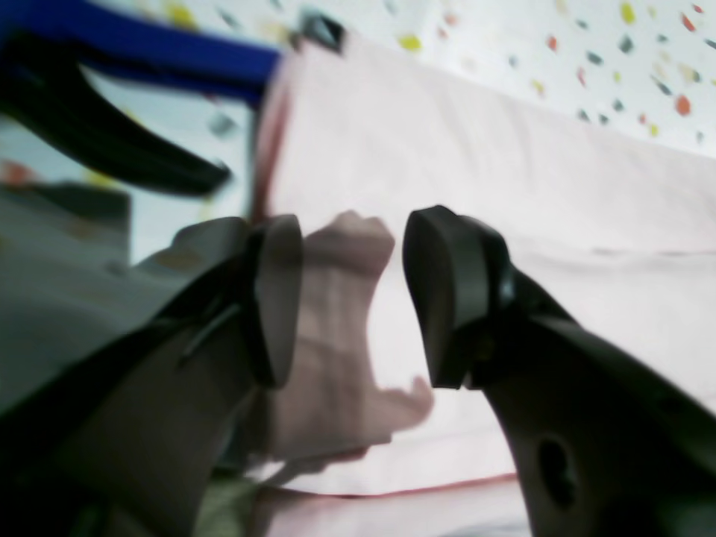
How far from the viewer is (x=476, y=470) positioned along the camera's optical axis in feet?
0.51

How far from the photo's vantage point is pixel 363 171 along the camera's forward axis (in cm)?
15.4

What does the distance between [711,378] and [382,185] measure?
186 millimetres

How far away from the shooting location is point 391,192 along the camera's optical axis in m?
0.16

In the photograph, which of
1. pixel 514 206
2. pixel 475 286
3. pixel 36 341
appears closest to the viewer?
pixel 475 286

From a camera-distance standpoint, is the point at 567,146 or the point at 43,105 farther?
the point at 567,146

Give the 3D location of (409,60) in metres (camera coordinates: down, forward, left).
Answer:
(-0.089, 0.173, -0.022)

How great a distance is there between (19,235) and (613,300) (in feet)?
0.76

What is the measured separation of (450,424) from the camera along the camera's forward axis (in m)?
0.15

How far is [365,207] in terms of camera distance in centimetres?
15.3

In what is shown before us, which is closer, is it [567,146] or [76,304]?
[76,304]

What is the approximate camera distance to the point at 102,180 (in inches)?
5.39

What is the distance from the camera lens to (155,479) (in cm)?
6.3

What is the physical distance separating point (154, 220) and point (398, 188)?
0.289 feet

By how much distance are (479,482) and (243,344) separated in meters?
0.12

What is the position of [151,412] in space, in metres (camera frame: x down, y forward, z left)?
(0.022, 0.063, 0.032)

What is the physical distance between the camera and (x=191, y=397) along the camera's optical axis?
0.07m

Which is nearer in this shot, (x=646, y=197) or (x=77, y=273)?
(x=77, y=273)

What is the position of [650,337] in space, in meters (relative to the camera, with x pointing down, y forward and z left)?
(0.033, 0.184, -0.138)

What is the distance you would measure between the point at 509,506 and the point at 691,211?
17.5 cm

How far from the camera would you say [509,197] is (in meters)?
0.17

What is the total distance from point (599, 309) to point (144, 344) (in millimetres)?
185

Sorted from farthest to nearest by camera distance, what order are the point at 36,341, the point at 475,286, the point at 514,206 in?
the point at 514,206
the point at 36,341
the point at 475,286
